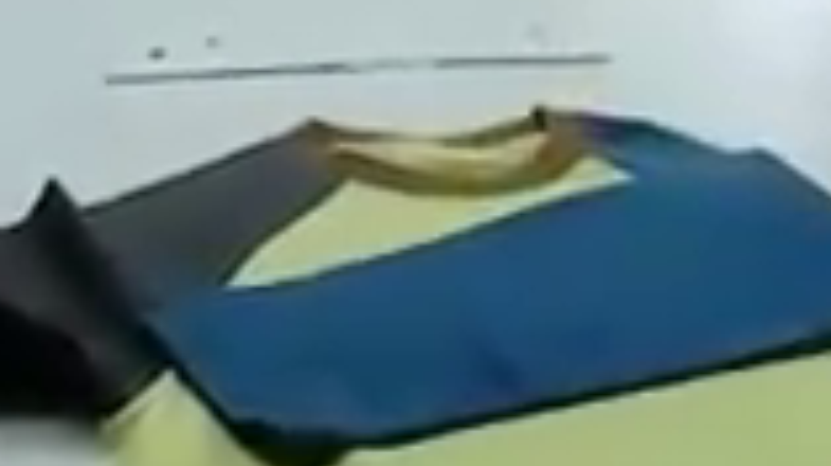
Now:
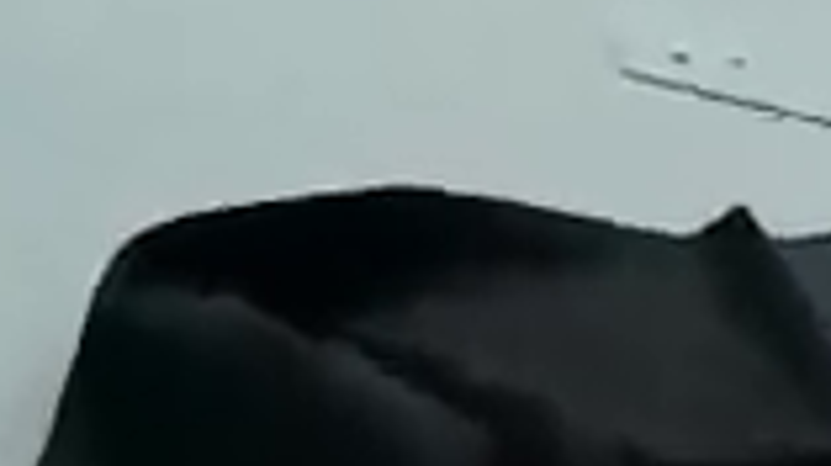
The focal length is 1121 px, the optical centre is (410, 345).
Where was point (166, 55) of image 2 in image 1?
out of view
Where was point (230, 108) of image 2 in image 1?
out of view
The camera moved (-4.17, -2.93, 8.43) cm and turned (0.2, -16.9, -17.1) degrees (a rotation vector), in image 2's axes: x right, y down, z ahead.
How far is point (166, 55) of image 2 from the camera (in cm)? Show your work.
Match in image 1: out of view, so can't triangulate
Estimated depth ≈ 42.5 cm
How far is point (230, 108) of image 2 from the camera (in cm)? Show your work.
Match in image 1: out of view, so can't triangulate
Estimated depth ≈ 39.6 cm
